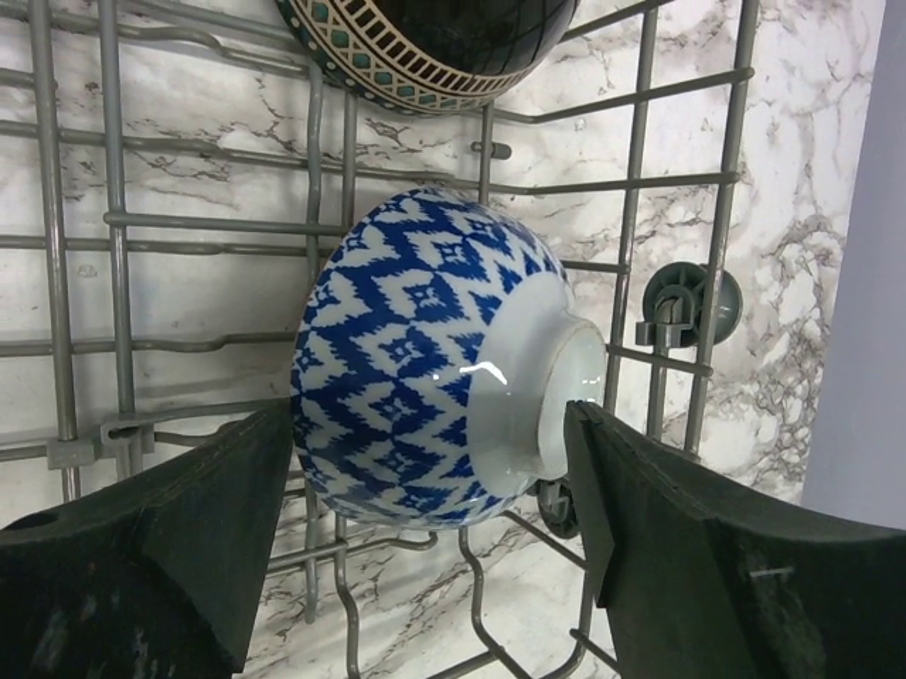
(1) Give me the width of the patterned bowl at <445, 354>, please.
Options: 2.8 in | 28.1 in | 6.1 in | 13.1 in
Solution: 2.8 in
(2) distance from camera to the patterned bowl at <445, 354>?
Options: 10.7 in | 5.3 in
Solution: 5.3 in
